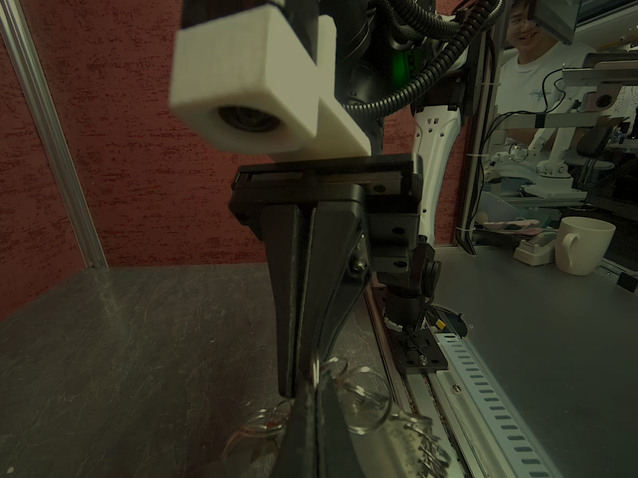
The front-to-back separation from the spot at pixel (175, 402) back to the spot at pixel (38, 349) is nine centimetres.
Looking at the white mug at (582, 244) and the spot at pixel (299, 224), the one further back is the white mug at (582, 244).
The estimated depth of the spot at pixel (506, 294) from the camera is fifty-four centimetres.
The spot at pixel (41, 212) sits sixty-two centimetres from the camera.
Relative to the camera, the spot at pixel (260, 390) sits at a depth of thirty-six centimetres.
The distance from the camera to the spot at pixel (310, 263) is twelve centimetres.
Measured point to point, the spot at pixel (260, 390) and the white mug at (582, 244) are sixty-seven centimetres apart.
